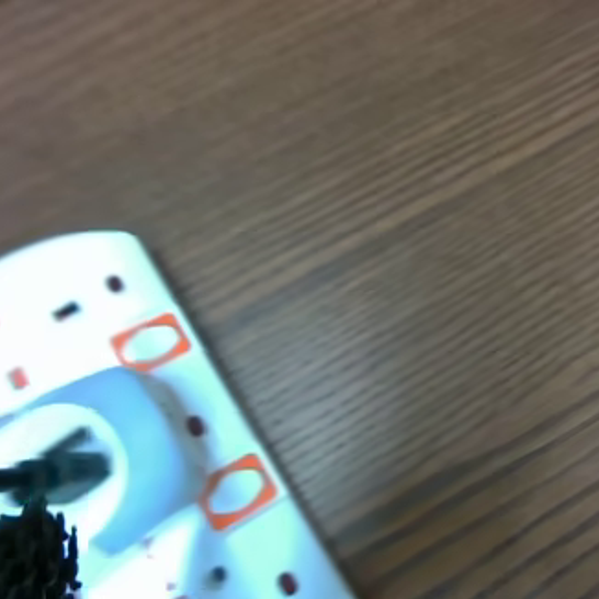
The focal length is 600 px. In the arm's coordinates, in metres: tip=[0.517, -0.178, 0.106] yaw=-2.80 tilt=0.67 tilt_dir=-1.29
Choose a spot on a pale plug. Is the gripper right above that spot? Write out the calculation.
Pale plug: at (111, 456)
Going straight down, the gripper lands at: (362, 508)
Offset right in the image ≈ -0.061 m
Offset up in the image ≈ 0.015 m
Image right, in the arm's axes = (cos(yaw), sin(yaw)) = (cos(-2.80), sin(-2.80)) = (-0.942, -0.335)
Image up, in the arm's axes = (-sin(yaw), cos(yaw)) = (0.335, -0.942)
Move = offset right × image right + offset up × image up = -0.061 × (-0.942, -0.335) + 0.015 × (0.335, -0.942) = (0.062, 0.006) m
Target = tip + move = (0.517, -0.178) + (0.062, 0.006) = (0.579, -0.172) m
Distance to move = √(0.062² + 0.006²) = 0.062 m
Lined up (within 0.02 m)? 0.062 ≥ 0.02, so no
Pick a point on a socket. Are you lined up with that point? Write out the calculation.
Socket: at (33, 315)
Going straight down, the gripper lands at: (362, 508)
Offset right in the image ≈ -0.104 m
Offset up in the image ≈ 0.059 m
Image right, in the arm's axes = (cos(yaw), sin(yaw)) = (cos(-2.80), sin(-2.80)) = (-0.942, -0.335)
Image up, in the arm's axes = (-sin(yaw), cos(yaw)) = (0.335, -0.942)
Move = offset right × image right + offset up × image up = -0.104 × (-0.942, -0.335) + 0.059 × (0.335, -0.942) = (0.118, -0.021) m
Target = tip + move = (0.517, -0.178) + (0.118, -0.021) = (0.635, -0.199) m
Distance to move = √(0.118² + (-0.021)²) = 0.120 m
Lined up (within 0.02 m)? 0.120 ≥ 0.02, so no
